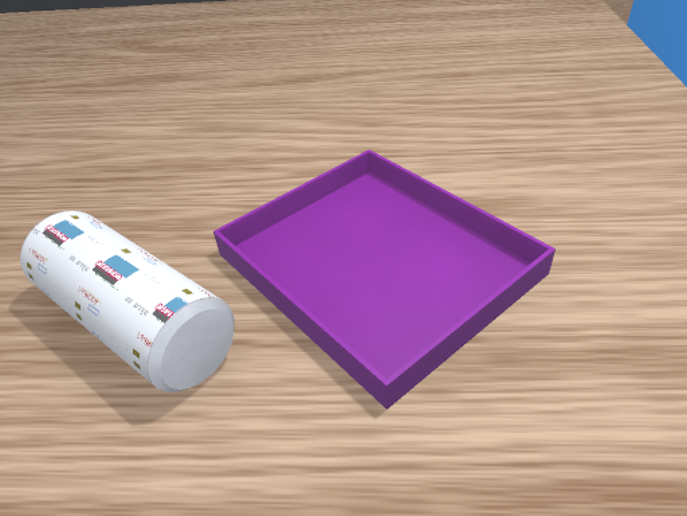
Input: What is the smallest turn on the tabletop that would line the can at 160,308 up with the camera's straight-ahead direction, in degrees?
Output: 48°
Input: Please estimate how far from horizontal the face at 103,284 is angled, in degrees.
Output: 24°
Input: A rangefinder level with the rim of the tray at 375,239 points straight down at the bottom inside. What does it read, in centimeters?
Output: 2cm
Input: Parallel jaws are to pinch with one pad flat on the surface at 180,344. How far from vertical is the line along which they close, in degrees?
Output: 90°
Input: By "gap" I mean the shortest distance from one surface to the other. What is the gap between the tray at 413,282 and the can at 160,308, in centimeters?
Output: 3cm
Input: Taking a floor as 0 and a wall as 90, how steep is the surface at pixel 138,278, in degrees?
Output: 3°
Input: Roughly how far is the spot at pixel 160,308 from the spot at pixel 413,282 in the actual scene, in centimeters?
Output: 15cm
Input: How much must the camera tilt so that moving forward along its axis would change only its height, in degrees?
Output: 48°
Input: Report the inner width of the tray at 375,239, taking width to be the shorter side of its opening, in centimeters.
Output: 13cm
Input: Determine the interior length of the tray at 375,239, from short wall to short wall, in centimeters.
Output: 16cm
